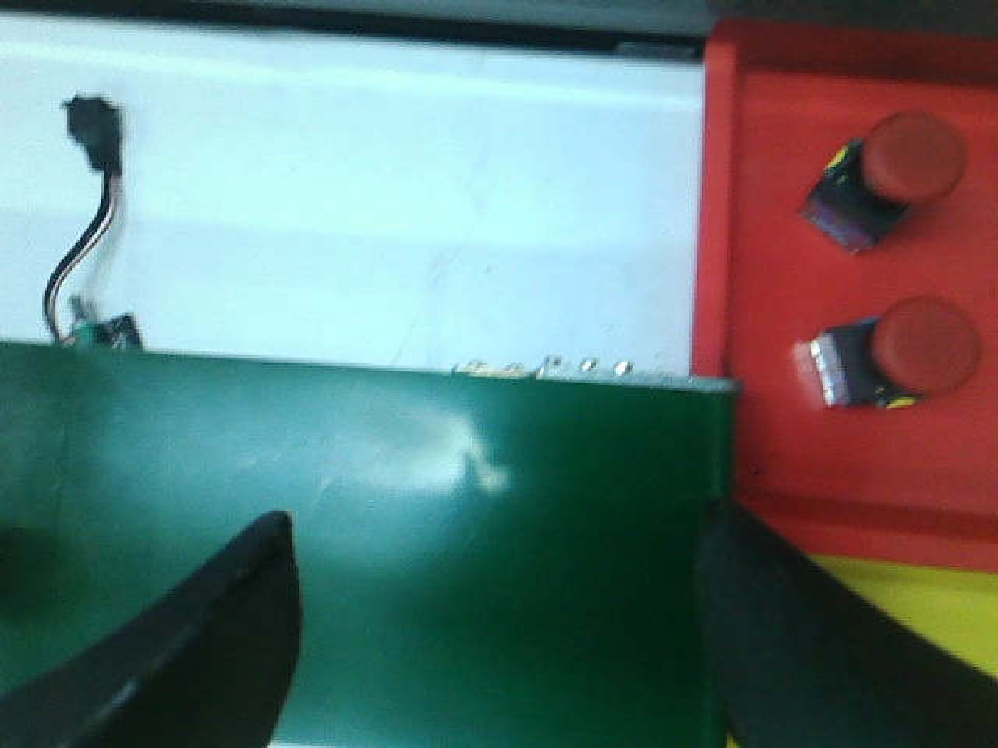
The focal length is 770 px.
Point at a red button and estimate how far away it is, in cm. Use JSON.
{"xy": [927, 343], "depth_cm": 28.7}
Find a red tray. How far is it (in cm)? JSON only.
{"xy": [867, 483], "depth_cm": 35.2}
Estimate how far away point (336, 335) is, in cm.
36.9
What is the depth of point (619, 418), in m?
0.293
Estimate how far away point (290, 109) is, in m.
0.386
